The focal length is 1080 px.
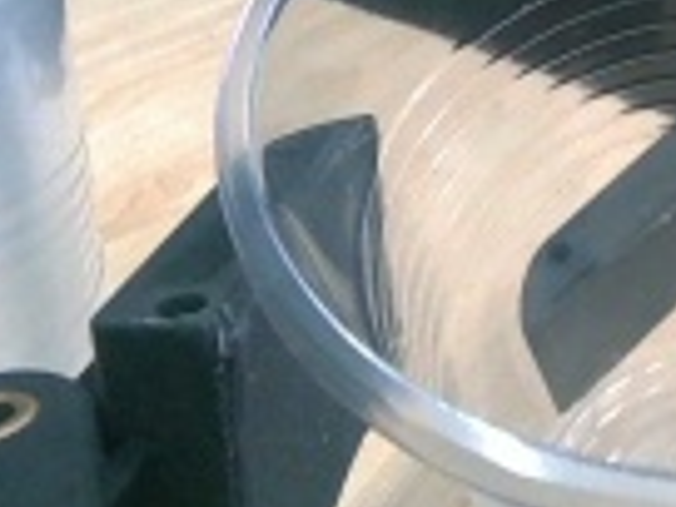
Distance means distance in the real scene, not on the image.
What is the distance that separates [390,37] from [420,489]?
21.2cm

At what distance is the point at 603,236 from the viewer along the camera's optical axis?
0.131 meters

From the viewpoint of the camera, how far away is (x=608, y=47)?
0.124m

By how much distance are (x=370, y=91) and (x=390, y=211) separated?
0.042ft

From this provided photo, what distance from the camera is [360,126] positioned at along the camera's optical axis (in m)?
0.095

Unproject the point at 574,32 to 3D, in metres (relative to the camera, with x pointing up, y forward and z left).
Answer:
(0.025, 0.121, -0.027)

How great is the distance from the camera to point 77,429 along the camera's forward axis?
7.7 cm

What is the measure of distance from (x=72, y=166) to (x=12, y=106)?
0.017m

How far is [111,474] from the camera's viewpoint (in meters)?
0.079

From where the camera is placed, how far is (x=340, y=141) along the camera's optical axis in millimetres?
93

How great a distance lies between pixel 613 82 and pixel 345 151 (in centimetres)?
4.8

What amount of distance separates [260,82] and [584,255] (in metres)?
0.061

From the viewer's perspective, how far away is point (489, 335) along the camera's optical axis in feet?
0.426

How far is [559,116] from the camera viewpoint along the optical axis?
128mm

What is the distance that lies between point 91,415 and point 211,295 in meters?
0.011

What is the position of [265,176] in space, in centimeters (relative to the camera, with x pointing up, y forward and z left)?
(0.6, 7.9, 0.5)

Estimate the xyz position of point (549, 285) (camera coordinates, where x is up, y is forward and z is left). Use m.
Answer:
(-0.004, 0.131, -0.026)

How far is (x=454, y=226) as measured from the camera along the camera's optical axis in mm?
120
